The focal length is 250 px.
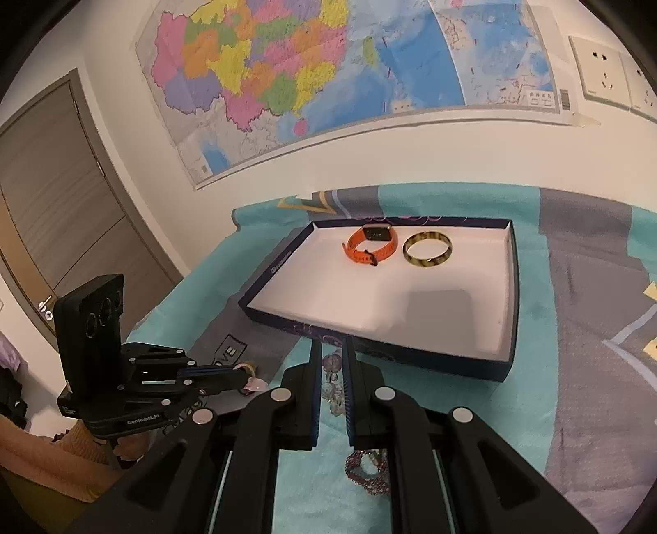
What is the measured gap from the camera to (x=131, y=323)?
1.112m

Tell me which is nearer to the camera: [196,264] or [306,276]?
[306,276]

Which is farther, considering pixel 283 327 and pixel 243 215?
pixel 243 215

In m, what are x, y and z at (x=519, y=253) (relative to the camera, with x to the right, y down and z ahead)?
(0.216, -0.035, 0.227)

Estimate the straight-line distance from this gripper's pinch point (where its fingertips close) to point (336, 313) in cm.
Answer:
14.3

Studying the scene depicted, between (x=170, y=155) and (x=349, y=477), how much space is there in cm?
95.3

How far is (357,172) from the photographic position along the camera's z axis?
39.8 cm

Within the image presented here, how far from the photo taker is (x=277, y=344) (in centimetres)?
27.1

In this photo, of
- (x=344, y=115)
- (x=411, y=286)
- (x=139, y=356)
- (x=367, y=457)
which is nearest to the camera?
(x=367, y=457)

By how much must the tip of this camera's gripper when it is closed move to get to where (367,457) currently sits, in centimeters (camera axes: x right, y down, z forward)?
(2.6, 8.9, 2.1)

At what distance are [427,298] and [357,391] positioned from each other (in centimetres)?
18.2

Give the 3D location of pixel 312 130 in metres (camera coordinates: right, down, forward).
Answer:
(-0.030, -0.267, 0.377)

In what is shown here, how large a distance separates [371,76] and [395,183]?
7.04 inches

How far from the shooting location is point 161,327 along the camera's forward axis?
39.8cm

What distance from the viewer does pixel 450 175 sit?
313mm

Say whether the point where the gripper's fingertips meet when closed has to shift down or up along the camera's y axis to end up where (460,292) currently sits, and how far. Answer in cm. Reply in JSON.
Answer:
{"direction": "up", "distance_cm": 2.9}

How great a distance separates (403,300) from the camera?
0.250 metres

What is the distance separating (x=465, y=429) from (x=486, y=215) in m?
0.331

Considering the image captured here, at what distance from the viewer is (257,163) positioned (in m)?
0.499

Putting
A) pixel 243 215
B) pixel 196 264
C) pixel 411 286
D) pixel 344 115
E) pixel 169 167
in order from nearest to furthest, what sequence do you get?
pixel 411 286
pixel 344 115
pixel 243 215
pixel 169 167
pixel 196 264

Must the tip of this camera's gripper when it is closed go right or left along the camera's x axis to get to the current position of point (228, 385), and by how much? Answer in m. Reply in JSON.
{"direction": "left", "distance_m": 0.084}

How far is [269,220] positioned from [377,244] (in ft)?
1.064

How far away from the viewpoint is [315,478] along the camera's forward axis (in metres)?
0.148

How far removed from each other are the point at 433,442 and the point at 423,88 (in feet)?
1.210

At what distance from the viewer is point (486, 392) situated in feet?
0.495

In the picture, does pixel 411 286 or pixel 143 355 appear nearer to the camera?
pixel 143 355

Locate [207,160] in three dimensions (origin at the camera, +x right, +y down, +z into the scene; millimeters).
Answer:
(-337, -341, 574)
